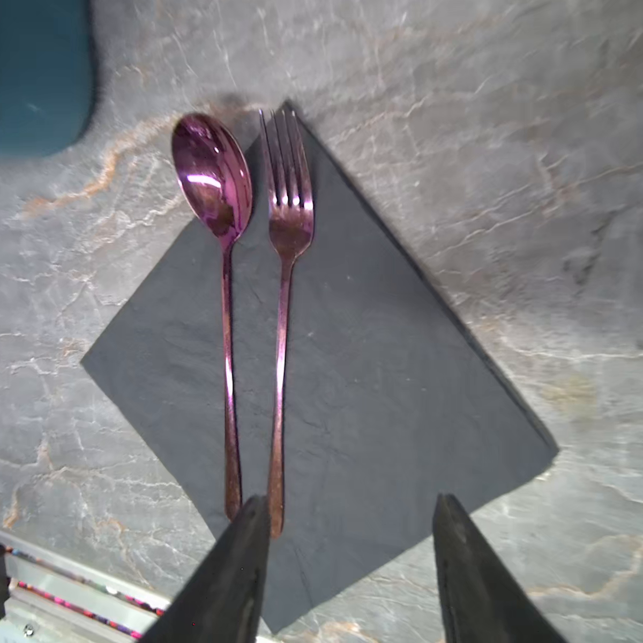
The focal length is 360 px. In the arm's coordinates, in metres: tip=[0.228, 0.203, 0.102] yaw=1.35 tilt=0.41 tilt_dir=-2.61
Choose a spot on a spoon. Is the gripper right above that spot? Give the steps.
Spoon: pixel (211, 173)
Spot straight below the gripper: (397, 386)
Gap right in the picture ≈ -0.084 m
Gap up in the picture ≈ 0.095 m
Picture right, in the arm's axes = (cos(yaw), sin(yaw)) = (cos(1.35), sin(1.35)) = (0.219, 0.976)
Picture up, in the arm's axes = (-sin(yaw), cos(yaw)) = (-0.976, 0.219)
Move = gap right × picture right + gap up × picture up = -0.084 × (0.219, 0.976) + 0.095 × (-0.976, 0.219) = (-0.111, -0.061) m
New position = tip + move = (0.228, 0.203) + (-0.111, -0.061) = (0.117, 0.142) m
Length of the move = √((-0.111)² + (-0.061)²) = 0.127 m
Lined up (within 0.02 m)? 0.127 ≥ 0.02, so no
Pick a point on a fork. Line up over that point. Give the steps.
Fork: pixel (290, 212)
Spot straight below the gripper: (397, 386)
Gap right in the picture ≈ -0.053 m
Gap up in the picture ≈ 0.079 m
Picture right, in the arm's axes = (cos(yaw), sin(yaw)) = (cos(1.35), sin(1.35)) = (0.219, 0.976)
Picture up, in the arm's axes = (-sin(yaw), cos(yaw)) = (-0.976, 0.219)
Move = gap right × picture right + gap up × picture up = -0.053 × (0.219, 0.976) + 0.079 × (-0.976, 0.219) = (-0.089, -0.034) m
New position = tip + move = (0.228, 0.203) + (-0.089, -0.034) = (0.139, 0.169) m
Length of the move = √((-0.089)² + (-0.034)²) = 0.095 m
Lined up before the move (within 0.02 m)? 0.095 ≥ 0.02, so no
